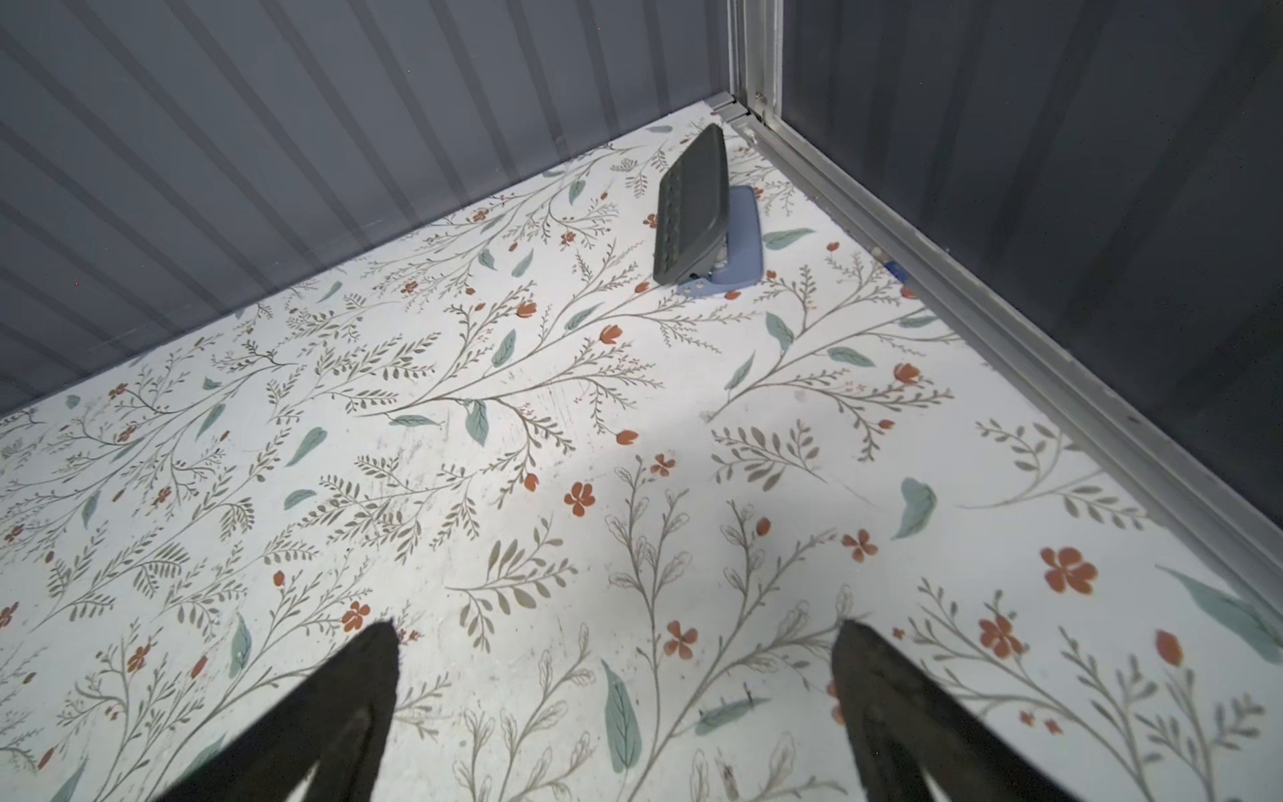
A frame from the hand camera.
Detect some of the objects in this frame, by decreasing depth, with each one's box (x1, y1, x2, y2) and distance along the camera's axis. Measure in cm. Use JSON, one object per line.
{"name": "blue plastic stand", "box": [676, 186, 764, 297], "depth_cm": 29.9}
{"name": "dark gray calculator", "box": [654, 125, 730, 285], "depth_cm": 28.9}

